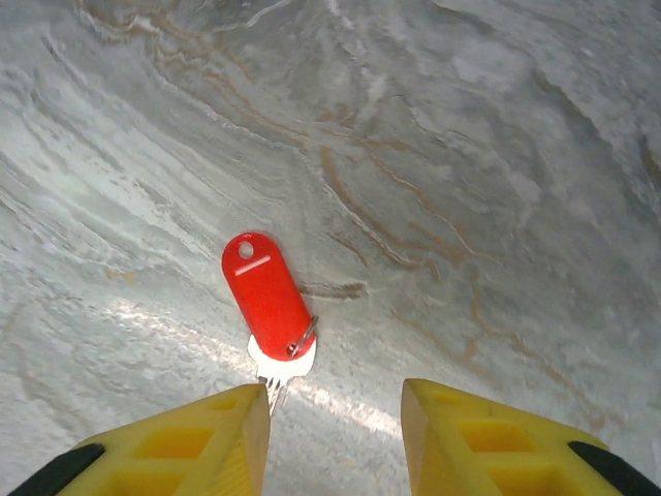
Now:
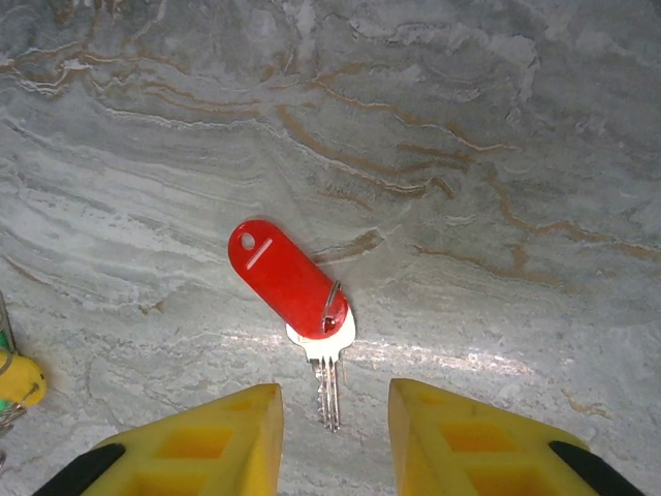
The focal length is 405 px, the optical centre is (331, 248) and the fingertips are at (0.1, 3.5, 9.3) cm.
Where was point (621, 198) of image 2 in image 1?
[559, 332]
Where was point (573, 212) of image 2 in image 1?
[522, 329]
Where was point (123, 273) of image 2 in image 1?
[104, 231]
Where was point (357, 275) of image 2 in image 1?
[333, 316]
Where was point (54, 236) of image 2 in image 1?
[43, 167]
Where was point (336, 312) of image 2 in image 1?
[302, 342]
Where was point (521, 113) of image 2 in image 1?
[513, 238]
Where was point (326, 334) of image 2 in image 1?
[285, 358]
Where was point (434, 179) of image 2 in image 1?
[428, 261]
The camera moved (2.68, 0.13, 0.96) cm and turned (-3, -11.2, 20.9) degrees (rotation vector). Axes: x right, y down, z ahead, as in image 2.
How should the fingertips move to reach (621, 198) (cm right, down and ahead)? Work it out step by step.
Same point in image 1: (559, 332)
Lens distortion: small
With the camera's turn undone = (559, 332) rotated by (3, 11.2, -20.9) degrees = (689, 207)
Parallax in x = 689 - 621 = 68 px
Pixels from centre = 689 - 331 = 358 px
Depth = (focal length * move right - pixels from centre * move ahead) / parallax = (405 * 2.68 - 358 * 0.96) / 68 = (1085.4 - 343.68) / 68 = 741.72 / 68 = 10.9 cm
Right of the camera = (x - centre x) * depth / focal length = (621 - 331) * 10.9 / 405 = 7.8 cm
Down from the camera = (y - centre y) * depth / focal length = (198 - 248) * 10.9 / 405 = -1.3 cm
Offset = (right, down, depth) - fingertips = (7.8, -1.3, 10.9) - (0.1, 3.5, 9.3) = (7.7, -4.8, 1.6) cm
Would the fingertips close on that exact spot? no
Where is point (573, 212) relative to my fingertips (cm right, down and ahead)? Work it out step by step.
Same point in image 1: (522, 329)
Lens distortion: small
With the camera's turn undone = (522, 329) rotated by (3, 11.2, -20.9) degrees = (643, 219)
Parallax in x = 643 - 573 = 70 px
Pixels from centre = 643 - 331 = 312 px
Depth = (focal length * move right - pixels from centre * move ahead) / parallax = (405 * 2.68 - 312 * 0.96) / 70 = (1085.4 - 299.52) / 70 = 785.88 / 70 = 11.2 cm
Right of the camera = (x - centre x) * depth / focal length = (573 - 331) * 11.2 / 405 = 6.7 cm
Down from the camera = (y - centre y) * depth / focal length = (212 - 248) * 11.2 / 405 = -1.0 cm
Offset = (right, down, depth) - fingertips = (6.7, -1.0, 11.2) - (0.1, 3.5, 9.3) = (6.6, -4.5, 1.9) cm
Would the fingertips close on that exact spot? no
